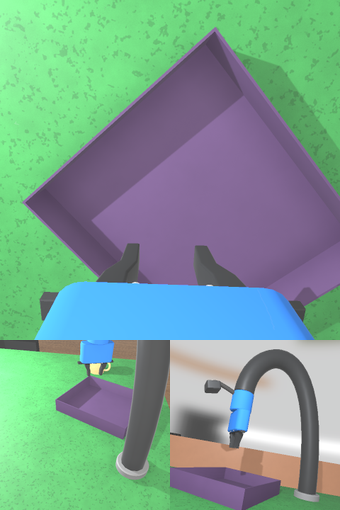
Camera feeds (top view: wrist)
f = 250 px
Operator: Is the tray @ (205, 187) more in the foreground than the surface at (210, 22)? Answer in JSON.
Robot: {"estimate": false}
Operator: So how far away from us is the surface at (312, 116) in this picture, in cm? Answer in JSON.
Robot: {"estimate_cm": 28.0}
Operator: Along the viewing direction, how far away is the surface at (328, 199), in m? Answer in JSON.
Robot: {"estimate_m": 0.279}
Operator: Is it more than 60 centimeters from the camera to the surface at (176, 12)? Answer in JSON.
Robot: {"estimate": false}
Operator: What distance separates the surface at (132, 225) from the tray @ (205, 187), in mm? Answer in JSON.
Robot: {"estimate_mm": 98}
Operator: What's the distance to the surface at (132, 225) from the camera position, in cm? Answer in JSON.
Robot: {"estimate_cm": 30.1}
